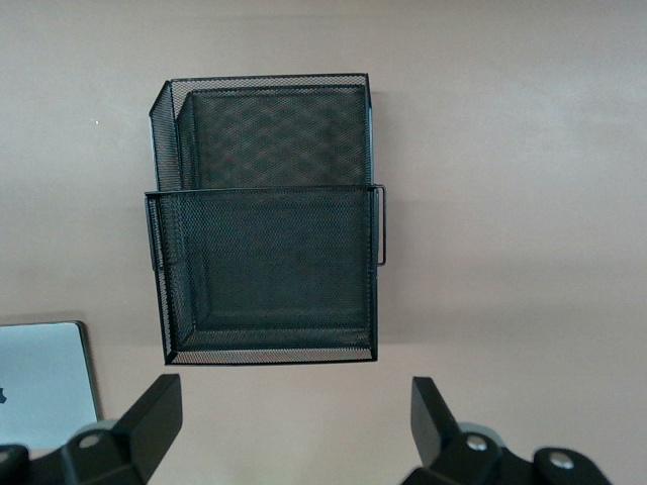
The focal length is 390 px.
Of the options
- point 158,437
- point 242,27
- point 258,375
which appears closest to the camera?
point 158,437

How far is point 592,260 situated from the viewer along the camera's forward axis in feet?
1.877

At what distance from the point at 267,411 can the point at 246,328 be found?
16.9cm

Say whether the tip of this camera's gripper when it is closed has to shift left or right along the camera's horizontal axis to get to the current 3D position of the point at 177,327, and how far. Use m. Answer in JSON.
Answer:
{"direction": "left", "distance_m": 0.170}

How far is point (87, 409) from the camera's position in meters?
0.623

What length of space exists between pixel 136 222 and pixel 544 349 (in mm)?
645

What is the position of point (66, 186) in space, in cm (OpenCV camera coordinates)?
(-38.0, -8.4, 56.6)

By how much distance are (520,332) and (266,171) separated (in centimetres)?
45.2

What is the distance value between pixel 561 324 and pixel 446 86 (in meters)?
0.395

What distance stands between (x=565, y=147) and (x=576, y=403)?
0.400 meters

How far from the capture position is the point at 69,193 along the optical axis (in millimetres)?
568

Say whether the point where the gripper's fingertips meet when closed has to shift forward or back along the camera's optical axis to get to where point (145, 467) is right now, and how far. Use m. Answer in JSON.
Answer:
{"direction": "back", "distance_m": 0.043}

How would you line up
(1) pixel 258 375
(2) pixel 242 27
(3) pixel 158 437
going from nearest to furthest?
(3) pixel 158 437, (2) pixel 242 27, (1) pixel 258 375

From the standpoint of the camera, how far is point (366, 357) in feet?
1.471

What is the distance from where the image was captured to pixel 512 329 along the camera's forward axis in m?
0.593

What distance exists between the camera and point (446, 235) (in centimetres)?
57.0

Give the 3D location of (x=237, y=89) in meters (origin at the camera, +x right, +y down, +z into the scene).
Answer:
(-0.121, -0.211, 0.532)

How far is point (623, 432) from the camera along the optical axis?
0.620 metres

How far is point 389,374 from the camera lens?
24.00 inches

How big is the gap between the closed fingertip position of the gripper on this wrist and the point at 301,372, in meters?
0.470

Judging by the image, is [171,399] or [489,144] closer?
[171,399]

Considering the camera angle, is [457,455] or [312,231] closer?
[457,455]

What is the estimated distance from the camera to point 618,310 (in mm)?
585

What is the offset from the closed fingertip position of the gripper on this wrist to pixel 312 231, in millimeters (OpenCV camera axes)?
(-8, -77, 402)

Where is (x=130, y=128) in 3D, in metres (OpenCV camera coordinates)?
(-0.277, -0.163, 0.551)

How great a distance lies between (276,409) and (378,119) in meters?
0.471

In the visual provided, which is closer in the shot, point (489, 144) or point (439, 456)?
point (439, 456)
